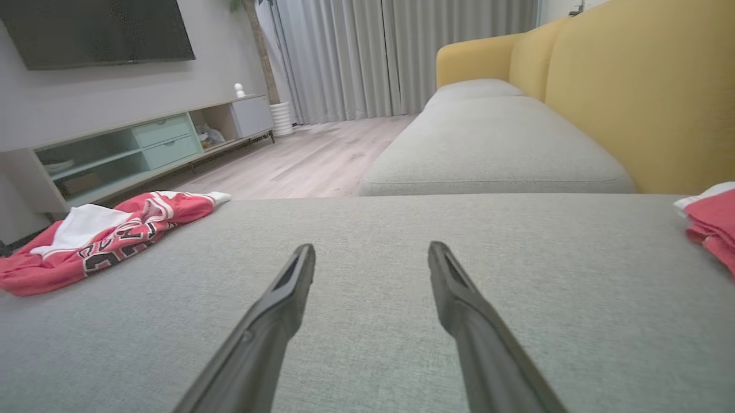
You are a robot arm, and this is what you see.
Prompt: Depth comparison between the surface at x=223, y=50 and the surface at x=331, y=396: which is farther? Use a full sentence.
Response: Of the surface at x=223, y=50 and the surface at x=331, y=396, the one with the larger depth is the surface at x=223, y=50.

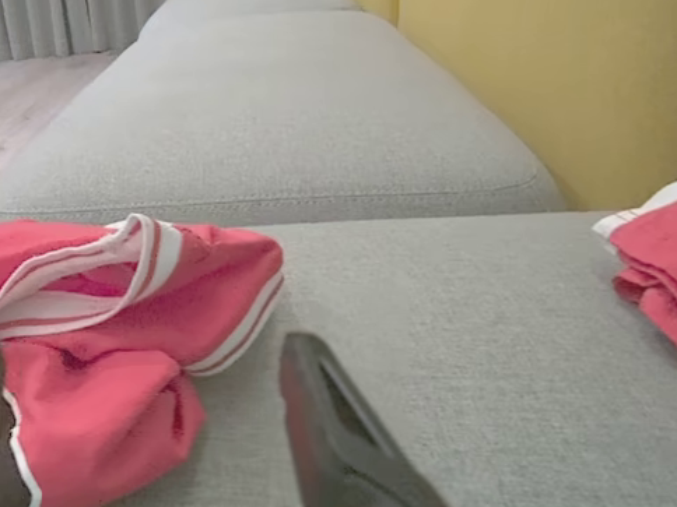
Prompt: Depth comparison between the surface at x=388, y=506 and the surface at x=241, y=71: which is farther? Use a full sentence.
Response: Of the surface at x=388, y=506 and the surface at x=241, y=71, the one with the larger depth is the surface at x=241, y=71.

